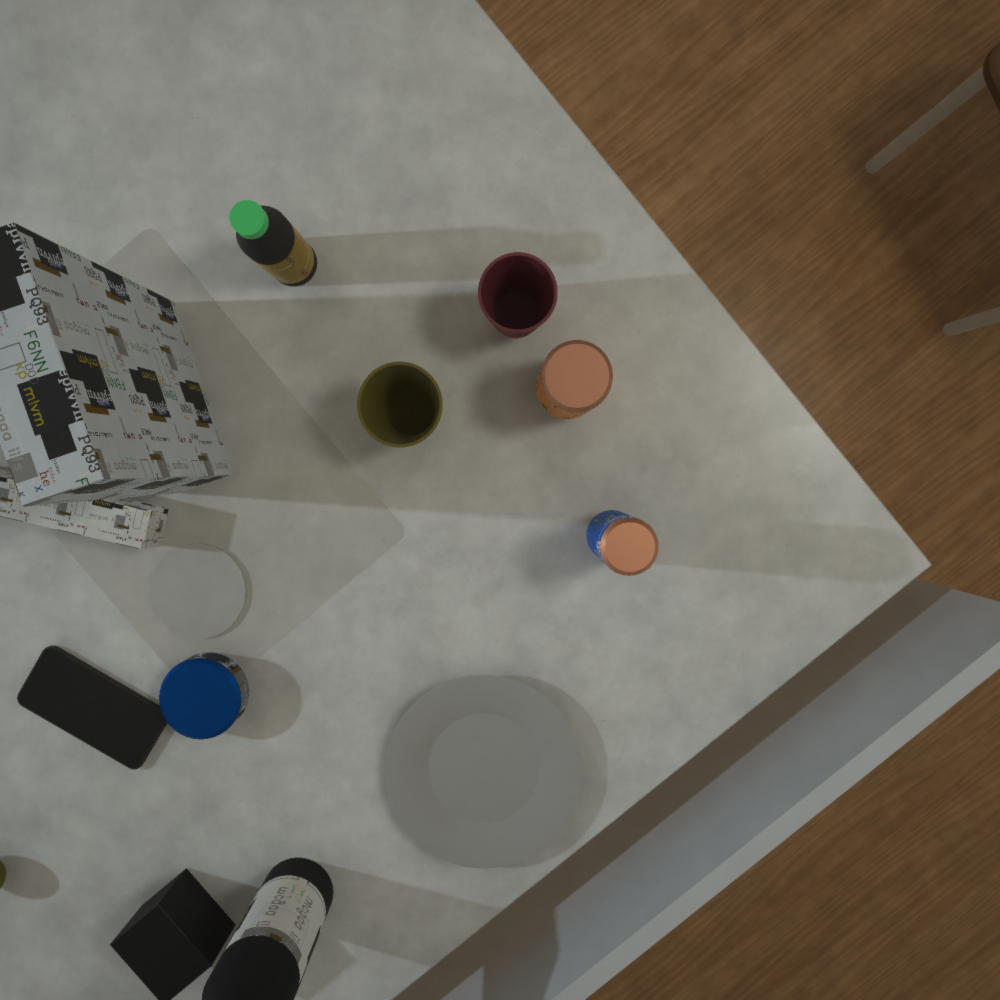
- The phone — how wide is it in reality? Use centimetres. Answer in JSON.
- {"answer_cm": 7.3}
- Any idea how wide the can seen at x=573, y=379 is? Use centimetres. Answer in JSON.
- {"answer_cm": 6.5}
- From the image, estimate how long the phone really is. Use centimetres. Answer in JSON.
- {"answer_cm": 15.1}
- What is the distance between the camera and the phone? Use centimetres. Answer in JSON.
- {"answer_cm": 89.1}
